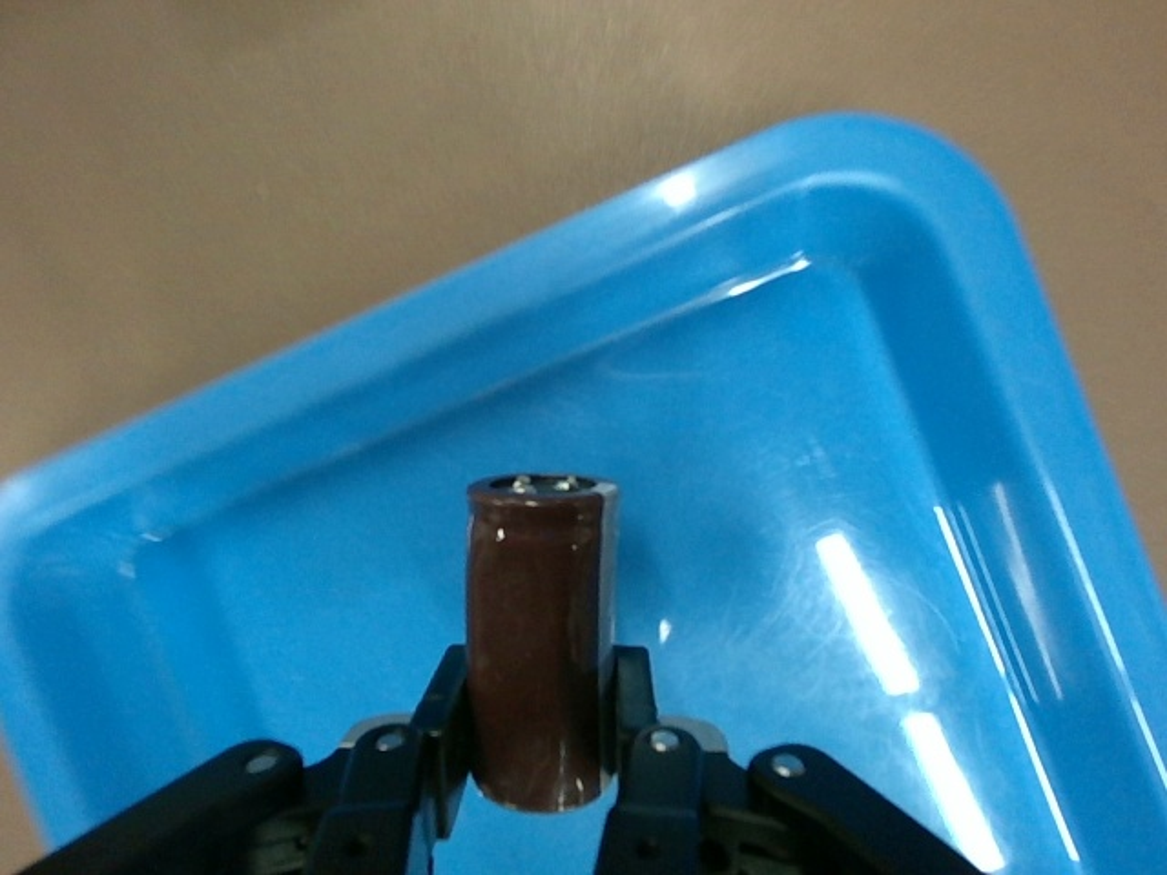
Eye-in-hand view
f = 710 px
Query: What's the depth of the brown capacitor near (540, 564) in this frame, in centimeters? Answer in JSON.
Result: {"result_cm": 12.4}
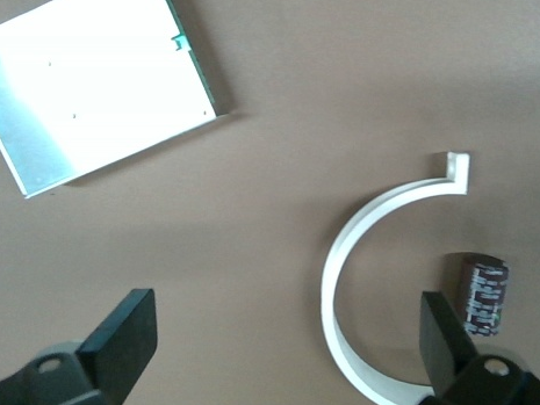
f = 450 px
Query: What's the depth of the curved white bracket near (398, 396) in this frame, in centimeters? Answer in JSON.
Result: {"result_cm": 30.7}
